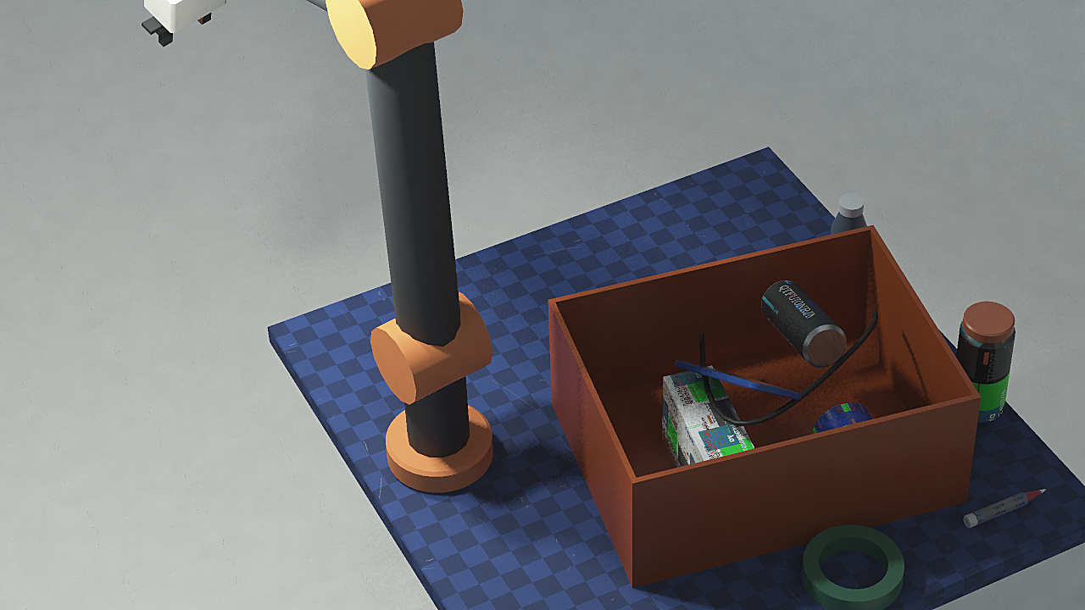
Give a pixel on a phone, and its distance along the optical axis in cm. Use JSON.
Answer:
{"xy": [738, 379], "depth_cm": 264.1}

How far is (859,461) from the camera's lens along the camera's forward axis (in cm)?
265.0

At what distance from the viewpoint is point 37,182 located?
460.6 centimetres

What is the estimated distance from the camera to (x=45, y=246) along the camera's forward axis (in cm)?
447.2

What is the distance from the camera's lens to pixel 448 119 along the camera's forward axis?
15.462 feet

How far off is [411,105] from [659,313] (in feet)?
1.68

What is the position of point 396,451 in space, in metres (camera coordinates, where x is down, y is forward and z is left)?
(0.168, 2.790, 0.168)

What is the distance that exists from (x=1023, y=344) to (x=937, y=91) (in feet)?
2.34

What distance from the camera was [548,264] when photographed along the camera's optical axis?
306.7 centimetres

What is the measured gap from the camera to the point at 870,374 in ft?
9.53

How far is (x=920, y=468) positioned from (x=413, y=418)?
0.57m

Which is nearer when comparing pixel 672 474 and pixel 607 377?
pixel 672 474

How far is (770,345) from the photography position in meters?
2.92

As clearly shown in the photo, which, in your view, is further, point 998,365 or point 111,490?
point 111,490

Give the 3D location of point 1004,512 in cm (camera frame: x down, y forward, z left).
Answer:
(23.3, 273.3, -52.1)

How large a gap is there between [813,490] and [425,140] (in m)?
0.59

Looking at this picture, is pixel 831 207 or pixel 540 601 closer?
pixel 540 601

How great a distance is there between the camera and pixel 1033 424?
4.08 m
